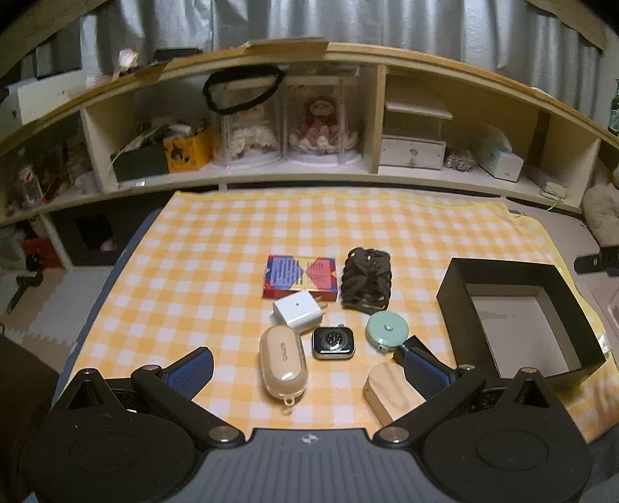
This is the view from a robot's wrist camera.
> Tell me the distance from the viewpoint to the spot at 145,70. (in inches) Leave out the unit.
16.2
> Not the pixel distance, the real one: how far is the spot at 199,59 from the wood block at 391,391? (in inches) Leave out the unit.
25.0
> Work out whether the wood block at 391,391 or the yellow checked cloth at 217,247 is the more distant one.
yellow checked cloth
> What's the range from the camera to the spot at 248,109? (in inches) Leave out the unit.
22.7
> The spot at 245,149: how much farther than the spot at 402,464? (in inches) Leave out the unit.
22.8
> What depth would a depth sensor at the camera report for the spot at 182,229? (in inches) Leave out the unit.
17.2
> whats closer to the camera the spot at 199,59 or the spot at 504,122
spot at 199,59
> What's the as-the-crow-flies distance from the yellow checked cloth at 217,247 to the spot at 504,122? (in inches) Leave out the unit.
36.8
